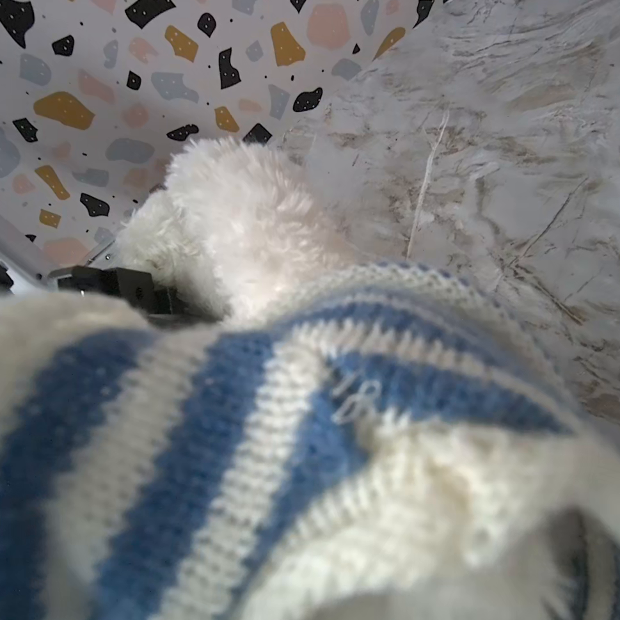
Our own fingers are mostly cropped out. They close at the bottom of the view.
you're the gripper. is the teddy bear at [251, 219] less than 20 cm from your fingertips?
Yes
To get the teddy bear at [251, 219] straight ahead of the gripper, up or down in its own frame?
Up
